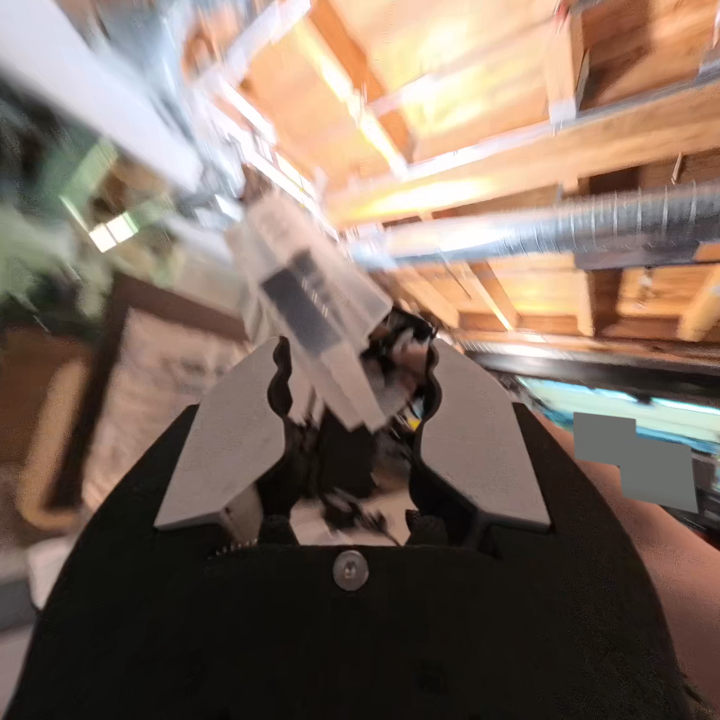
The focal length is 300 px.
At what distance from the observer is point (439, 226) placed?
2.895 m

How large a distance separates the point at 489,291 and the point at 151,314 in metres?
5.052

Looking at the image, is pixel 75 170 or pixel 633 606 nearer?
pixel 633 606

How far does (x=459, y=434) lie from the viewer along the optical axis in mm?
80

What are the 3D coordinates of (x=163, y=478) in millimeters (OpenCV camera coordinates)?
(-45, 27, 69)

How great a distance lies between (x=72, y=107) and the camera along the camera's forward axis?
196.0 centimetres

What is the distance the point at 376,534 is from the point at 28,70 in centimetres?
315.9

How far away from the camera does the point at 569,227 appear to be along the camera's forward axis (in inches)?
86.87

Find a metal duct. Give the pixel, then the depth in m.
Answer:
(584, 222), 2.139 m

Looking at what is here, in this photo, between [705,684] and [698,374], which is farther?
[698,374]

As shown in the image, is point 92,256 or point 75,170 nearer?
point 75,170

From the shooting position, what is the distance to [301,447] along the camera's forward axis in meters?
1.900

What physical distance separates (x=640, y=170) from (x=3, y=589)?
3.974m

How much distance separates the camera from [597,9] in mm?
1655

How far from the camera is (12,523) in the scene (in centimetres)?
154.0

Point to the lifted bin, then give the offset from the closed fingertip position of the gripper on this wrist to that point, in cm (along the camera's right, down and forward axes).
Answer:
(311, 296), offset (-4.8, -5.5, 15.9)

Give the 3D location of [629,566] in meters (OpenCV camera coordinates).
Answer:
(0.048, 0.037, 0.054)

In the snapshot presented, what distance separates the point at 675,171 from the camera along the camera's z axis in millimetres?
2409

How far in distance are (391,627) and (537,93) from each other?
3115 millimetres
